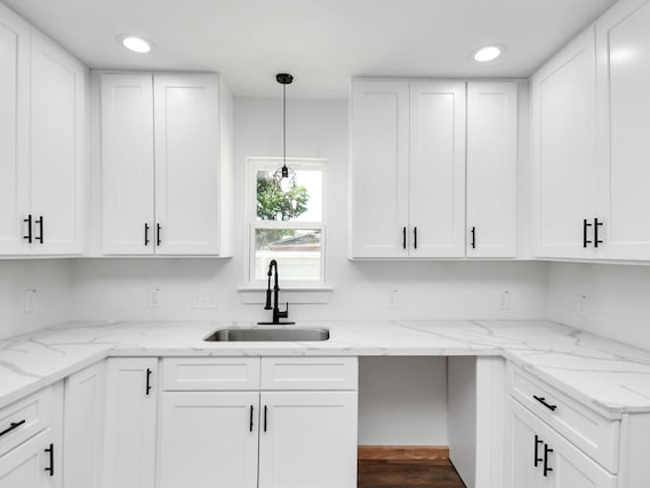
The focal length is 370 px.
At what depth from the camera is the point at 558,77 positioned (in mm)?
1903

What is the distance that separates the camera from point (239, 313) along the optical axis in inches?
97.5

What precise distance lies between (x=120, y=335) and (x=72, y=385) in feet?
1.60

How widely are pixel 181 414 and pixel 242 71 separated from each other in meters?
1.90

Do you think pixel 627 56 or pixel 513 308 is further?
pixel 513 308

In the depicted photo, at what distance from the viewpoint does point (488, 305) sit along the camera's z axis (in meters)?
2.49

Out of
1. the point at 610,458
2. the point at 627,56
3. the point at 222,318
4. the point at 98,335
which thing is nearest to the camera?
the point at 610,458

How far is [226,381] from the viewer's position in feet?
5.93

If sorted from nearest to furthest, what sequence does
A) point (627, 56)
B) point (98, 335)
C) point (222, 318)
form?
point (627, 56) → point (98, 335) → point (222, 318)

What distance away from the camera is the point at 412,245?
7.09ft

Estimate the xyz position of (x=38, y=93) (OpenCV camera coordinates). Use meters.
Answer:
(-1.35, -0.71, 1.72)

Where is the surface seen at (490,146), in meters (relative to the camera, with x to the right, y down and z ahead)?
(0.99, -0.58, 2.18)

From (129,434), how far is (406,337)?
4.84ft

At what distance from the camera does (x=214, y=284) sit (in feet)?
8.13

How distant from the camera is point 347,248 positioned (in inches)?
98.6

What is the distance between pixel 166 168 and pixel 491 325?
223 centimetres

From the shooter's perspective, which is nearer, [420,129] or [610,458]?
[610,458]

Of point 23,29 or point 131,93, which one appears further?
point 131,93

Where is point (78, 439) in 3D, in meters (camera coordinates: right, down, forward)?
(-1.08, 0.86, 1.61)

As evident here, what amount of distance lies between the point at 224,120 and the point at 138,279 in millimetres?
1192

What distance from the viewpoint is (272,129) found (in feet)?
8.29

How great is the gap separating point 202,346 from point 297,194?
1219 mm

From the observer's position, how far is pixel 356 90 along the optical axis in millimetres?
2169
